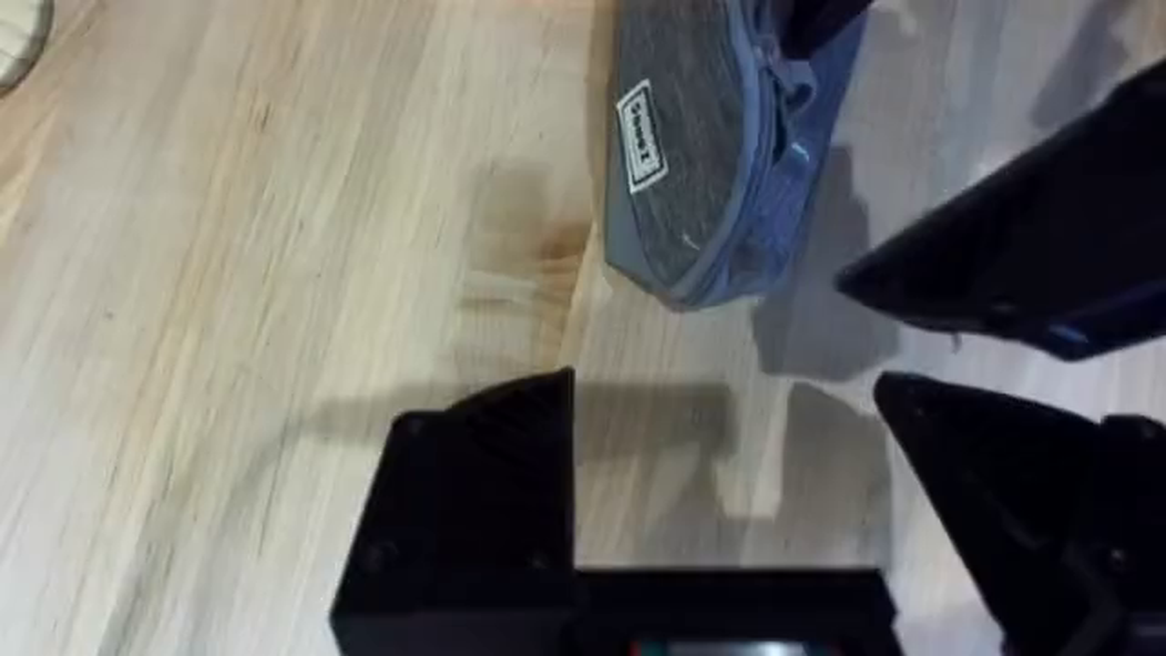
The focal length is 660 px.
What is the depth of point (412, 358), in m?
0.270
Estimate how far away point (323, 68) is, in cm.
28.7
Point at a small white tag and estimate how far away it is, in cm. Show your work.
Position in the image: (645, 163)
Endpoints: (633, 88), (650, 187)
Apparent size = √((650 − 633)² + (187 − 88)²) = 100 px
Actual size ≈ 3.9 cm
Depth = focal length × actual size ÷ apparent size = 660 × 3.9 ÷ 100 = 25.7 cm
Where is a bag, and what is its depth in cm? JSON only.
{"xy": [726, 108], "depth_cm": 21.0}
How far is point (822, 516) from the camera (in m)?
0.268
